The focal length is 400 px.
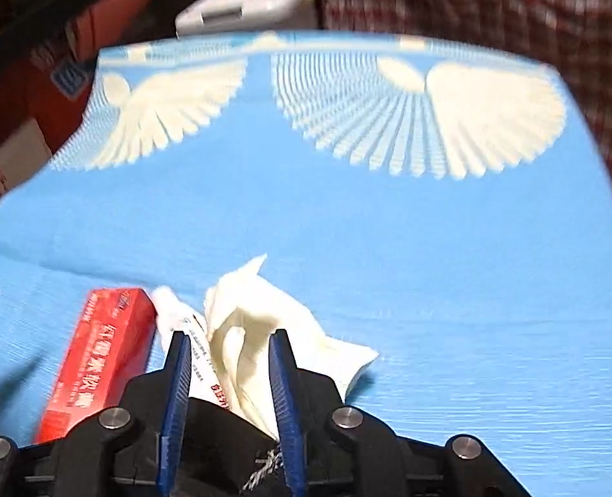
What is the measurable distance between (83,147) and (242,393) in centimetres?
31.8

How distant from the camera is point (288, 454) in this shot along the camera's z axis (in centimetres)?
7.7

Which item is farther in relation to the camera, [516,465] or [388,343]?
[388,343]

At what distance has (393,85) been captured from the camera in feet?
1.02

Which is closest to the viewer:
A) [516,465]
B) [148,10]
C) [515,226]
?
[516,465]

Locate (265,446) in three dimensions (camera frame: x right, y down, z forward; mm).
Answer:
(-11, 68, 124)

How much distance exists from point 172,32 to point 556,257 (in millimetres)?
783

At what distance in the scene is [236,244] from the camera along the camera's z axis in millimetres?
226

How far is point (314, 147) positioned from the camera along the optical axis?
280 millimetres

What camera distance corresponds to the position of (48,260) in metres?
0.24

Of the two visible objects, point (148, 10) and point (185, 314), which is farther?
point (148, 10)

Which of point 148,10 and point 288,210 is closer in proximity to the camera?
point 288,210

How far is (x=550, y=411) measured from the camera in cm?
13.4

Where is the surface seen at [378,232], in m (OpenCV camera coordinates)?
(0.040, -0.009, 0.218)

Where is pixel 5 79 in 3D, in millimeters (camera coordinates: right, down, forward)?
(-382, -228, 376)

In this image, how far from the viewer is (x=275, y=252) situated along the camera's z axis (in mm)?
220

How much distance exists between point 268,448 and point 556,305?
5.80 inches

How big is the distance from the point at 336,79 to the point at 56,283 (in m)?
0.28

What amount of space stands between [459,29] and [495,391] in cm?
61.2

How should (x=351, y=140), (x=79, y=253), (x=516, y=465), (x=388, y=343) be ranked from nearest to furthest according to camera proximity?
(x=516, y=465) < (x=388, y=343) < (x=79, y=253) < (x=351, y=140)

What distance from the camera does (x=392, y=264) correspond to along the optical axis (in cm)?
20.2

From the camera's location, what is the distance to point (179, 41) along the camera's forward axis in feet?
1.26

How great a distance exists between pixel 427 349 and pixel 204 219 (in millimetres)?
154
